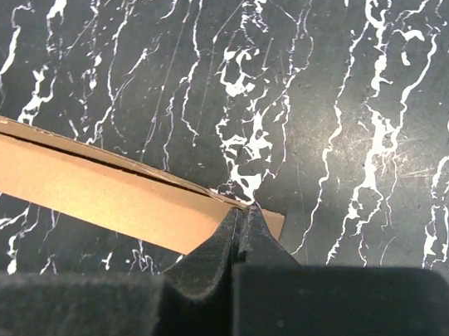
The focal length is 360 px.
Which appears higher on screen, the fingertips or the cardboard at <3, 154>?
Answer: The cardboard at <3, 154> is higher in the 2D image.
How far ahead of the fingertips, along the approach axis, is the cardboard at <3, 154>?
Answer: Something like 53 millimetres.
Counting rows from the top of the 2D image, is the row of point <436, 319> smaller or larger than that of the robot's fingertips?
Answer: The row number is larger for point <436, 319>.
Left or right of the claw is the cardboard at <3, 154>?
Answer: Going by the photo, left.
